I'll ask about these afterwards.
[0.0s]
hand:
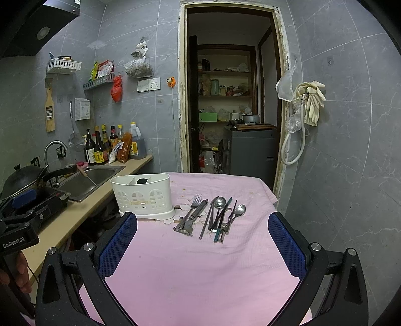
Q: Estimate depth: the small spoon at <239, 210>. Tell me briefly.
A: I'd estimate 46.4 centimetres.
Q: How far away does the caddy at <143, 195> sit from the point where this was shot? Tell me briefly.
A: About 40.9 centimetres.
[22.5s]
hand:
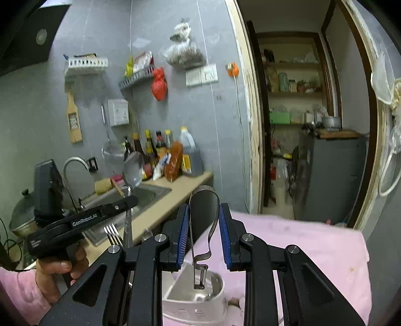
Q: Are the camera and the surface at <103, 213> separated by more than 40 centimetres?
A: No.
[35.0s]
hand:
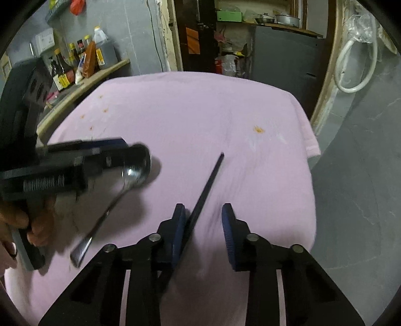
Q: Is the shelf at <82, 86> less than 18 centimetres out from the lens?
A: No.
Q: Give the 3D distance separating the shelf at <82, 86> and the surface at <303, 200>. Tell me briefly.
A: roughly 74.6 centimetres
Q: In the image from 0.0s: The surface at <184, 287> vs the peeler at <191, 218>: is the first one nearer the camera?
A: Yes.
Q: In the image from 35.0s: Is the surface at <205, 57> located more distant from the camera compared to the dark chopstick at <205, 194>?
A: Yes.
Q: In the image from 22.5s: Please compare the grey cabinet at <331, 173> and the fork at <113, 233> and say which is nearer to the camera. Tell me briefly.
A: The fork.
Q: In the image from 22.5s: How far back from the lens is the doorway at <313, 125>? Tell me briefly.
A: 103.1 centimetres.
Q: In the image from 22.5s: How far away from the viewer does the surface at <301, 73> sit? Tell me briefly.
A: 132.3 centimetres or so.
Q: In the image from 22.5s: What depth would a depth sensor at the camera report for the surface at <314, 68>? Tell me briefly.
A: 119.1 centimetres from the camera.
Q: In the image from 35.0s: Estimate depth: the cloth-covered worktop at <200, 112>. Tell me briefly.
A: 20.3 centimetres, roughly.
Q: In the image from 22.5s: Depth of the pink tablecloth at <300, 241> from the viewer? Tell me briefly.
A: I'd estimate 30.2 centimetres.
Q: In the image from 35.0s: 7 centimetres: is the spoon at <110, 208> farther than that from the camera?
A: Yes.
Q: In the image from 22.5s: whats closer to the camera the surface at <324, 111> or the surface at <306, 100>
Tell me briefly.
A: the surface at <324, 111>
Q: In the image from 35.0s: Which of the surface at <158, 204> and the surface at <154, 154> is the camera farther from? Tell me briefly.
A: The surface at <154, 154> is the more distant one.
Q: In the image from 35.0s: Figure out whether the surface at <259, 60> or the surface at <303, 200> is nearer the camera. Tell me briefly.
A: Should be the surface at <303, 200>.
